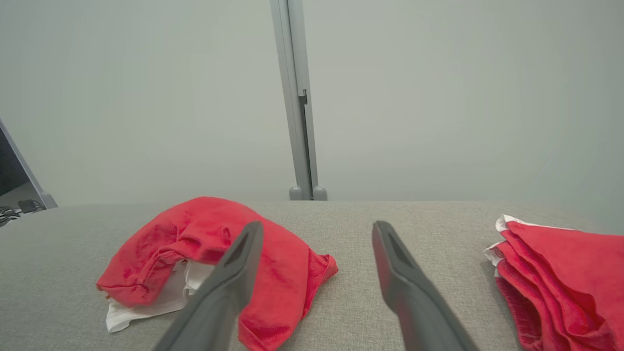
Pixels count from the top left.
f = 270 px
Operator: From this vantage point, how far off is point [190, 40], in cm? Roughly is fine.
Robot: 69 centimetres, roughly.
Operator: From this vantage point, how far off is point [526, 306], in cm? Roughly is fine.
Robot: 21 centimetres, roughly.
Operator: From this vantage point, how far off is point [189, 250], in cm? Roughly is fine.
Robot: 22 centimetres, roughly.
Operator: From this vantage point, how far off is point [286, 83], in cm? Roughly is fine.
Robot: 69 centimetres, roughly.
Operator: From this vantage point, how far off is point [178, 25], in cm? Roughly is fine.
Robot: 68 centimetres, roughly.
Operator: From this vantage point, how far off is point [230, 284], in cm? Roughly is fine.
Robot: 7 centimetres, roughly.
